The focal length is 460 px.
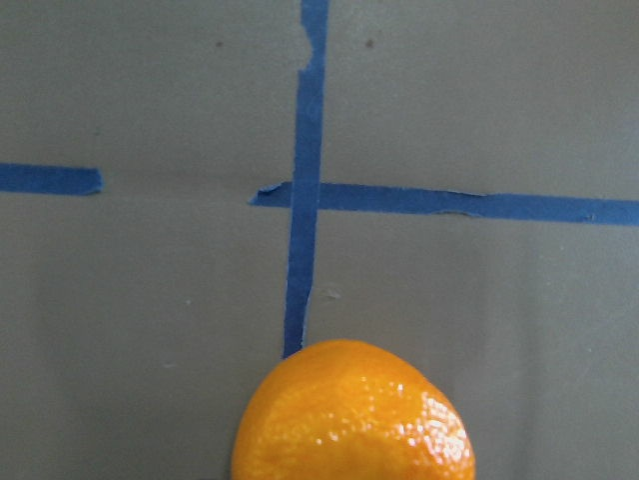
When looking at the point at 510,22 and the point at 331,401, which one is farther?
the point at 510,22

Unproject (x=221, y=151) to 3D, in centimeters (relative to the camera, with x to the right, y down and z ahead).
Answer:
(-3.6, -3.1, 16.7)

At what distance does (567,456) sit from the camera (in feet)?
0.605

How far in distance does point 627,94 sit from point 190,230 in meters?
0.179

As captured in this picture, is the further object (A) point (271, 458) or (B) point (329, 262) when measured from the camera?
(B) point (329, 262)

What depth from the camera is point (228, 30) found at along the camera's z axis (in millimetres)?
166

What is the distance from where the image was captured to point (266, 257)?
17.0 centimetres

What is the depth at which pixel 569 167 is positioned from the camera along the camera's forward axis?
181 mm

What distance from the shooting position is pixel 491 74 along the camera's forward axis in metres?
0.177

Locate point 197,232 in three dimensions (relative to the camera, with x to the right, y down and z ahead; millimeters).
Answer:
(-44, -2, 167)

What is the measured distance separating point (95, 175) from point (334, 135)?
0.087 metres

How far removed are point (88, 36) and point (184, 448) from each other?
0.151 metres

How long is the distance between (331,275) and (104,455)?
4.13 inches

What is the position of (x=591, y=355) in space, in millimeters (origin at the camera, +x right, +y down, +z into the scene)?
(109, 47, 184)

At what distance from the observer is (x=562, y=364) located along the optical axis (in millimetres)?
183

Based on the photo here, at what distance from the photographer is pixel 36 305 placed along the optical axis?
0.533 ft

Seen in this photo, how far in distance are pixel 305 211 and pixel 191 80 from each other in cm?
6.2

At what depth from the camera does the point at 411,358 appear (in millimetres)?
176

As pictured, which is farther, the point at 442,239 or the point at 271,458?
the point at 442,239

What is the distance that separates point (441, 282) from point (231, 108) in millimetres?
102

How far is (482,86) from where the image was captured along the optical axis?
176 millimetres
